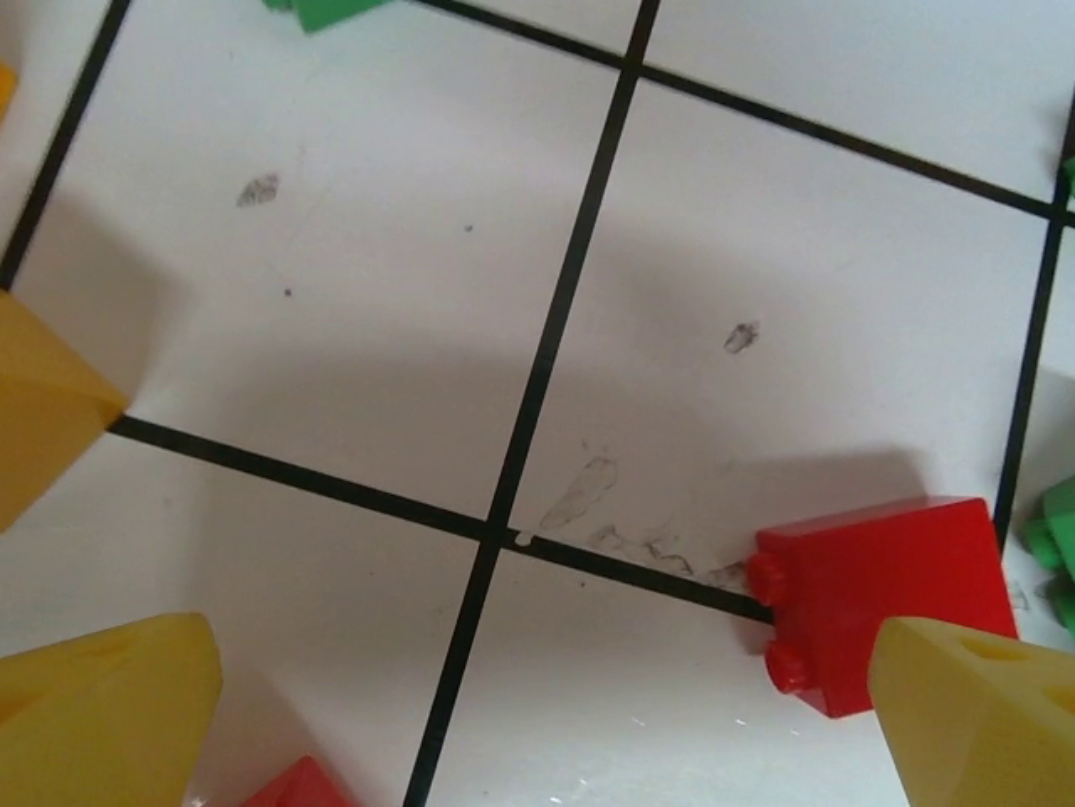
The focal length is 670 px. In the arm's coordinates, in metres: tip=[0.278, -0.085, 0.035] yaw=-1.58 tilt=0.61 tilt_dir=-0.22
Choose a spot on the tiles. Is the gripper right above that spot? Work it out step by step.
Tiles: pixel (546, 658)
Going straight down, the gripper lands at: (519, 612)
Gap right in the picture ≈ 0.005 m
Gap up in the picture ≈ -0.008 m
Picture right, in the arm's axes = (cos(yaw), sin(yaw)) = (cos(-1.58), sin(-1.58)) = (-0.009, -1.000)
Picture up, in the arm's axes = (-sin(yaw), cos(yaw)) = (1.000, -0.009)
Move = gap right × picture right + gap up × picture up = 0.005 × (-0.009, -1.000) + (-0.008) × (1.000, -0.009) = (-0.008, -0.005) m
Goal = tip + move = (0.278, -0.085) + (-0.008, -0.005) = (0.270, -0.090) m
Length of the move = √((-0.008)² + (-0.005)²) = 0.009 m
Lined up (within 0.02 m)? 0.009 < 0.02, so yes
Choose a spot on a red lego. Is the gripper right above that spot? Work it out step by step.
Red lego: pixel (882, 580)
Going straight down, the gripper lands at: (519, 612)
Gap right in the picture ≈ 0.062 m
Gap up in the picture ≈ 0.007 m
Picture right, in the arm's axes = (cos(yaw), sin(yaw)) = (cos(-1.58), sin(-1.58)) = (-0.009, -1.000)
Picture up, in the arm's axes = (-sin(yaw), cos(yaw)) = (1.000, -0.009)
Move = gap right × picture right + gap up × picture up = 0.062 × (-0.009, -1.000) + 0.007 × (1.000, -0.009) = (0.006, -0.062) m
Goal = tip + move = (0.278, -0.085) + (0.006, -0.062) = (0.284, -0.147) m
Length of the move = √(0.006² + (-0.062)²) = 0.062 m
Lined up (within 0.02 m)? 0.062 ≥ 0.02, so no
